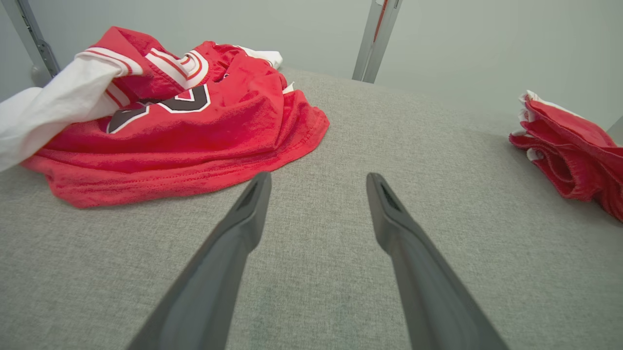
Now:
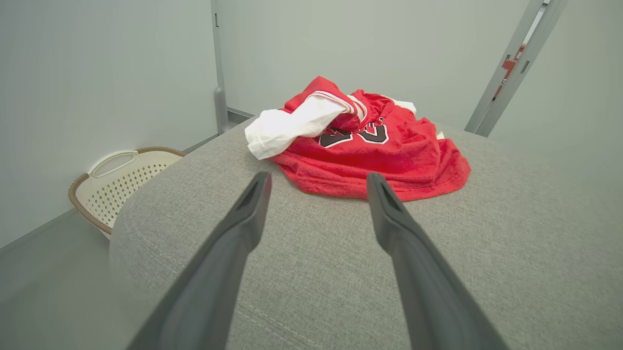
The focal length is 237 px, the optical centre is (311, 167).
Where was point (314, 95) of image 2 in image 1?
[80, 55]
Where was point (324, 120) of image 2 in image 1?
[87, 93]
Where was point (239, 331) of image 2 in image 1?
out of view
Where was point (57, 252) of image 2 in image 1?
out of view
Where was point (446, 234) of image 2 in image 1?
[286, 216]
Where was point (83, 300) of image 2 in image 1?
out of view
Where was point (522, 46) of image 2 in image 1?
out of view
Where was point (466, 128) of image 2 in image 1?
[353, 76]
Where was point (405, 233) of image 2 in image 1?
on the gripper
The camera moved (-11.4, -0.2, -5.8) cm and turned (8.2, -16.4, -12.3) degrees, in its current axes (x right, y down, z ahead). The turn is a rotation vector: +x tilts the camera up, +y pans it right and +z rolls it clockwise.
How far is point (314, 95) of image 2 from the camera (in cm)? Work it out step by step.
Same point in image 1: (80, 55)
Lens distortion: too large to triangulate
Estimated depth ~ 30.2 cm
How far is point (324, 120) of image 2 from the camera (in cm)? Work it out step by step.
Same point in image 1: (87, 93)
Lens distortion: too large to triangulate
Estimated depth ~ 27.3 cm
